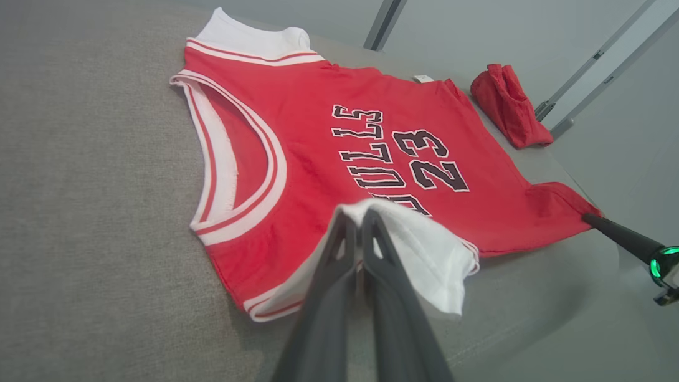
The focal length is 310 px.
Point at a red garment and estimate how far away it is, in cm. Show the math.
Pixel: (496, 88)
Edges: (486, 71), (528, 144)
Apparent span = √((528 − 486)² + (144 − 71)²) = 84 px
Physical span ≈ 15.1 cm
Depth = focal length × physical span / apparent span = 310 × 15.1 / 84 = 55.7 cm
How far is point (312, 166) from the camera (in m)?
0.27
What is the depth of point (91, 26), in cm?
27.1
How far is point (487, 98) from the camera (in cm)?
54.2
